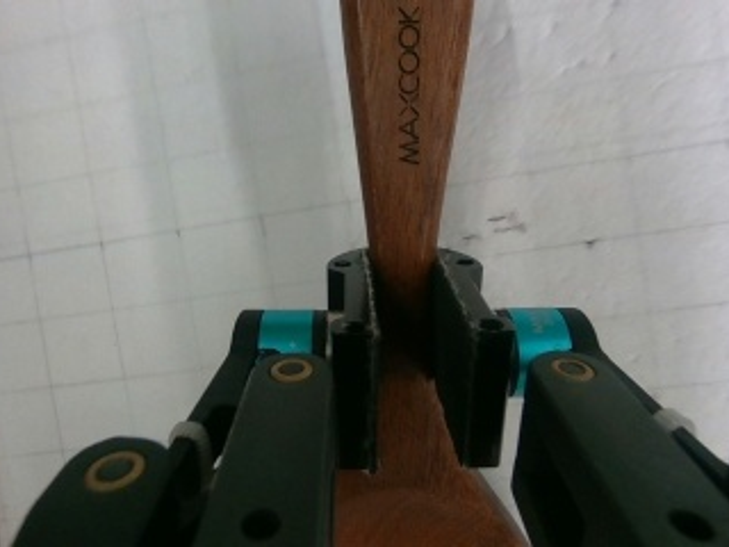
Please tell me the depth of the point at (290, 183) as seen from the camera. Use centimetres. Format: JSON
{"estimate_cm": 12.8}

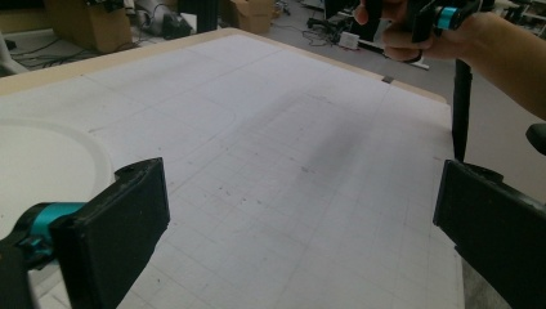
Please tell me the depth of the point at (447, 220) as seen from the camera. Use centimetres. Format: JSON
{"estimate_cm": 8.4}

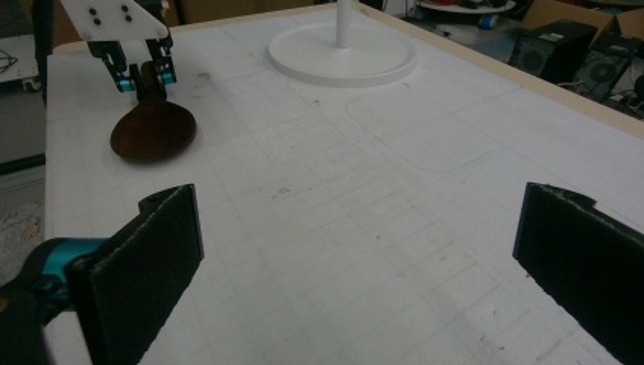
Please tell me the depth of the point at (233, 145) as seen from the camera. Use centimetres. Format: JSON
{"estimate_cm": 30.3}

